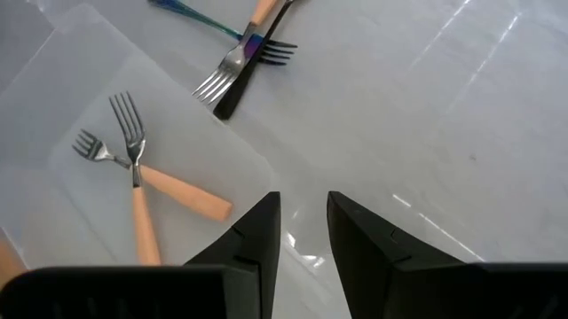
1. Tell me: the spot at <202, 90> or the spot at <522, 148>, which is nearer the camera?
The spot at <522, 148>.
2. Tell me: the spot at <288, 111> or the spot at <425, 182>, which is nearer the camera?
The spot at <425, 182>.
3. Tell me: the spot at <496, 143> or the spot at <76, 225>, which is nearer the camera?
The spot at <496, 143>.
4. Quick one: depth of the spot at <540, 158>? Roughly is fine.
About 21 cm.
5. What's the straight distance from the spot at <496, 143> over to the spot at <288, 111>? Roughly is fine.
About 17 cm.
